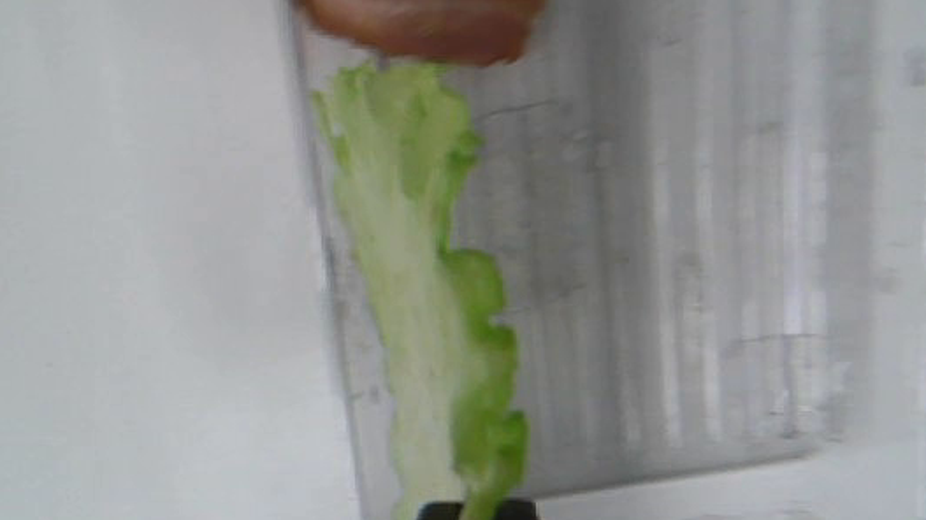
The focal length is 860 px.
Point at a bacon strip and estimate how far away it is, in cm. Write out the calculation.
Location: (445, 7)
Edge pixels: (308, 9), (540, 9)
Apparent size = 540 - 308 = 232 px
Actual size: about 5.6 cm
Distance = focal length * actual size / apparent size = 860 * 5.6 / 232 = 20.8 cm
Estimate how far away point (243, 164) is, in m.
0.222
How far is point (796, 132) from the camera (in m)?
0.227
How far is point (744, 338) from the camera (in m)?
0.240
